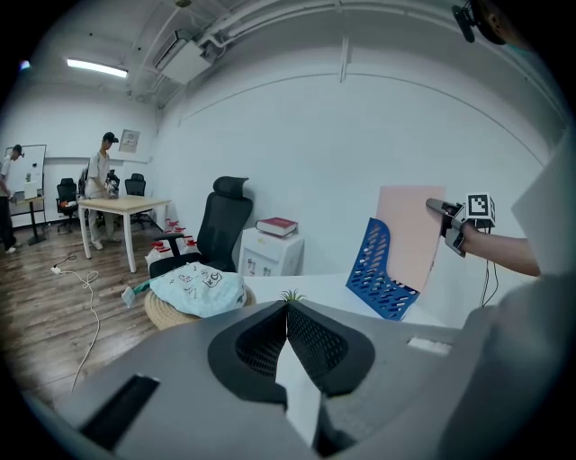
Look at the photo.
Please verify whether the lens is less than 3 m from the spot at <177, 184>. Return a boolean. true
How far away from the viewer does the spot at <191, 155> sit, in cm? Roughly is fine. Close to 149 cm.
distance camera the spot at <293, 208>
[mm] Close to 952 mm.
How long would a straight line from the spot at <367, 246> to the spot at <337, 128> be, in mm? I'd say 792 mm.
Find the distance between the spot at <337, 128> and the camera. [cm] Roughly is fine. That's 75 cm.
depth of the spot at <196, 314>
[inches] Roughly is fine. It's roughly 6 in from the lens.
